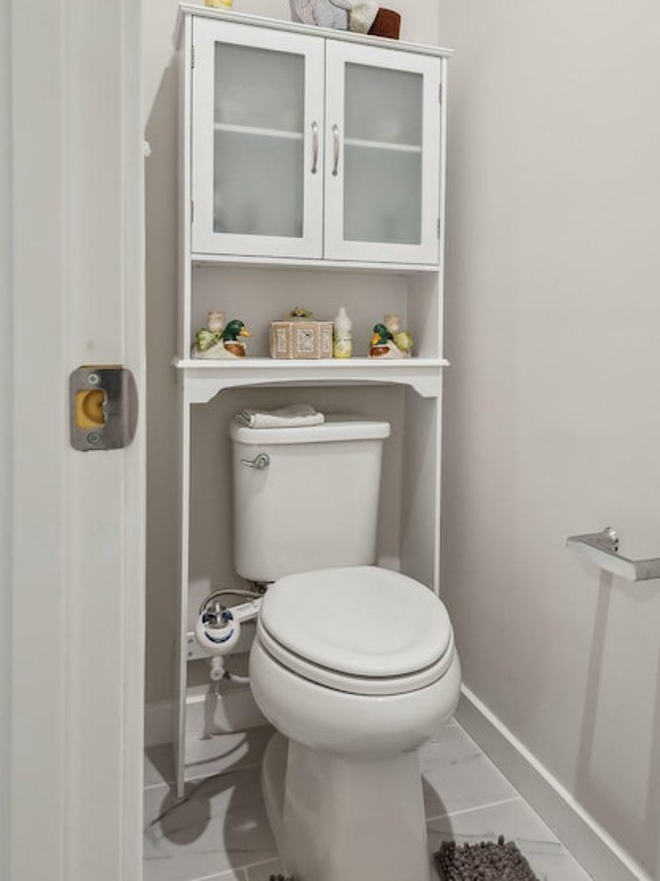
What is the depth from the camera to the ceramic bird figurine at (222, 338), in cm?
163.4
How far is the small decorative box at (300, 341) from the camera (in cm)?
168.7
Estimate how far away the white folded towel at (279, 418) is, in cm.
163.9
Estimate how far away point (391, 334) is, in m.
1.793
